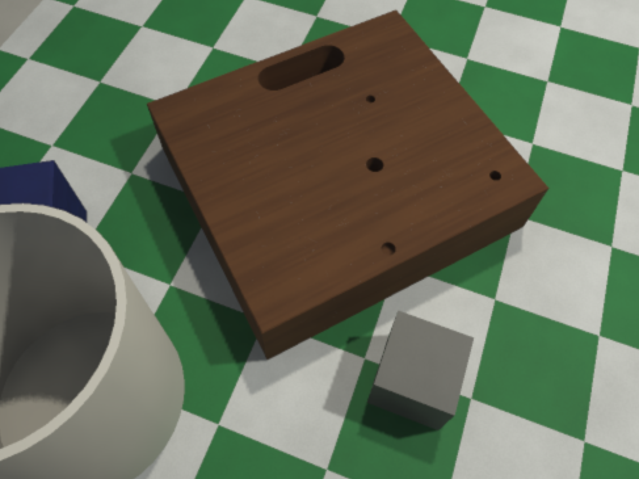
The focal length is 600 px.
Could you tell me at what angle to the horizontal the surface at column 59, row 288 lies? 90°.
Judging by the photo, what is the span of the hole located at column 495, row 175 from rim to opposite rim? 0.6 centimetres.
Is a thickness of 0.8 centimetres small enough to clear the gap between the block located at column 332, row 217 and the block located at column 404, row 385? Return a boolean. True
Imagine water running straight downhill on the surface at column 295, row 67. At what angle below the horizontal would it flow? 90°.
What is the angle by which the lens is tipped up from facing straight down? 27°.
